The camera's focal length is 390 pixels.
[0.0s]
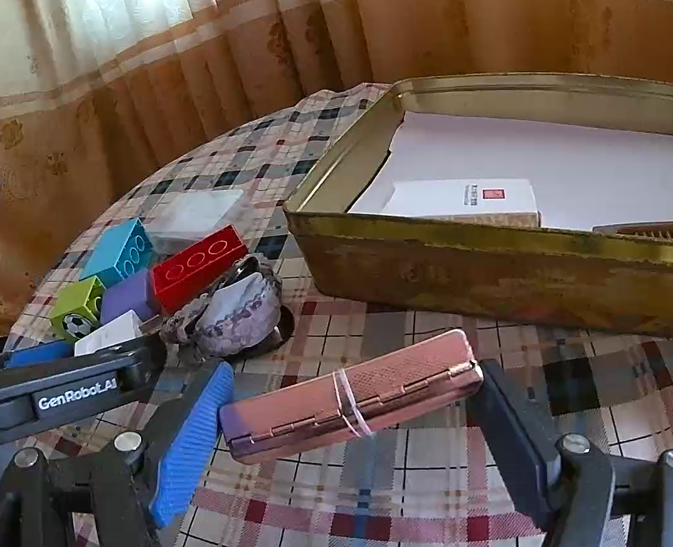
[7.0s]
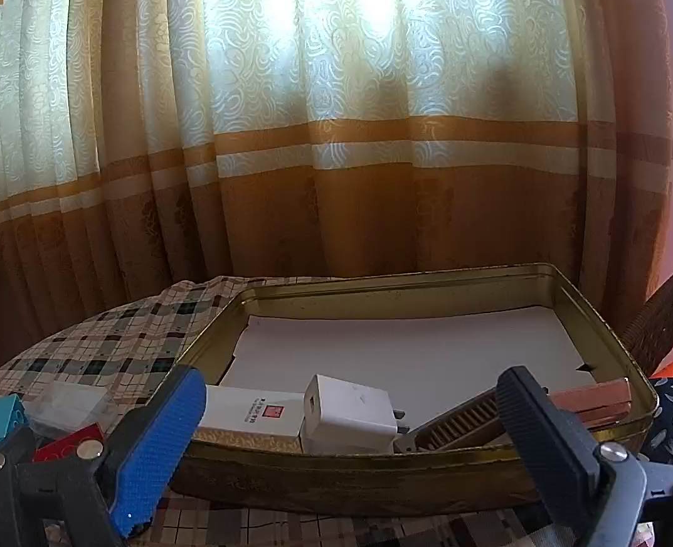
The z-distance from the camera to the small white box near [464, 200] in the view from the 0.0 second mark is seventeen centimetres.
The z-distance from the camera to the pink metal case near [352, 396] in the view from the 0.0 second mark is ten centimetres.
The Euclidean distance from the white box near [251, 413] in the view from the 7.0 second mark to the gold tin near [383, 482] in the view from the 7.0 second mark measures nine centimetres.
